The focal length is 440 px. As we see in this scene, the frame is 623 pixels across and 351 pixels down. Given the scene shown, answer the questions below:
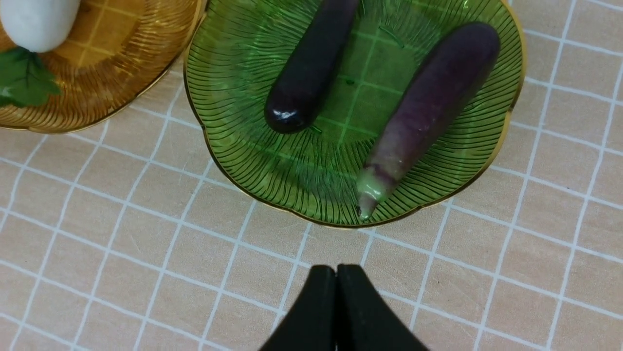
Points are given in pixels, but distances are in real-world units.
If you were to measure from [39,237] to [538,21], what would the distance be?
17.76 inches

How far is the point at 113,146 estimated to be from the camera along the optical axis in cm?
37.6

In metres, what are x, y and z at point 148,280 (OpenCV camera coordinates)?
(-0.138, 0.077, 0.354)

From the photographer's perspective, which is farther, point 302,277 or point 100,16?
point 100,16

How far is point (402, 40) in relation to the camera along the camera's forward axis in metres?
0.374

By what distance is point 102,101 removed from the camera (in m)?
0.363

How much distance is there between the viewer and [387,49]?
37.5 centimetres

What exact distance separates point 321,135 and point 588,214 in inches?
8.51

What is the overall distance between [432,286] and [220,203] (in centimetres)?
18.0

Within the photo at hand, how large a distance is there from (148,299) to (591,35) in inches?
16.49

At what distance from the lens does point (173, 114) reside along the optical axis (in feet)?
1.239

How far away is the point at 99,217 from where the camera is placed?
366 millimetres

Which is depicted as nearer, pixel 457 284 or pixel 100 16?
pixel 457 284

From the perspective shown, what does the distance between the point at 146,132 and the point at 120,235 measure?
8.9 cm

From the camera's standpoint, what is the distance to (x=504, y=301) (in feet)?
1.094

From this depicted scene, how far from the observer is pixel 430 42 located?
368 millimetres

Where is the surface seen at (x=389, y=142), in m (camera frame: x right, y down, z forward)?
(0.050, -0.030, 0.323)

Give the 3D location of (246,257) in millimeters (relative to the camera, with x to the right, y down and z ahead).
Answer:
(-60, 59, 351)

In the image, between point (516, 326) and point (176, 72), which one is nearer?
point (516, 326)

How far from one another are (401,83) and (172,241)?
0.229 metres

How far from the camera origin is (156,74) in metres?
0.360
